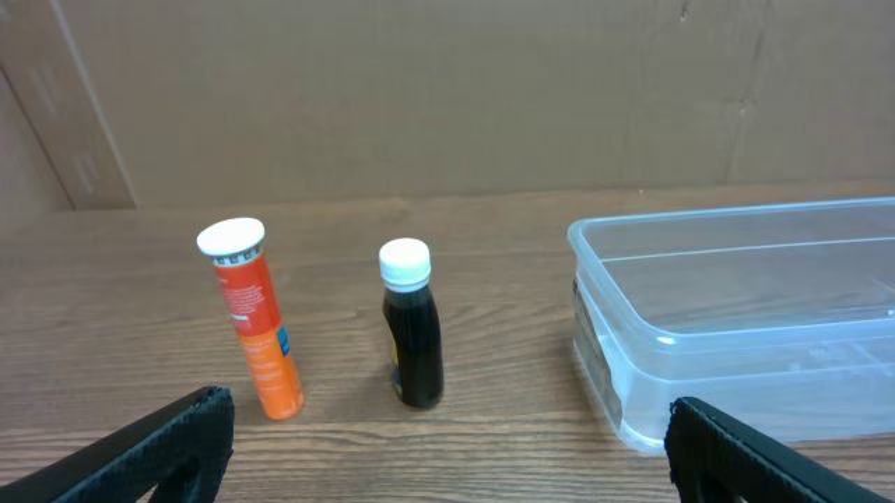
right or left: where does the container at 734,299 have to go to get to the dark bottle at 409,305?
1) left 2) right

1) left

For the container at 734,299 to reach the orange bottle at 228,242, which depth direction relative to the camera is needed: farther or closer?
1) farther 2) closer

2) closer

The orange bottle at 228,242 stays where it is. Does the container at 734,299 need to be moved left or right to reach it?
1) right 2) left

2) left

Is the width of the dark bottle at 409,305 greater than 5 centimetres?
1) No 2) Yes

1) No

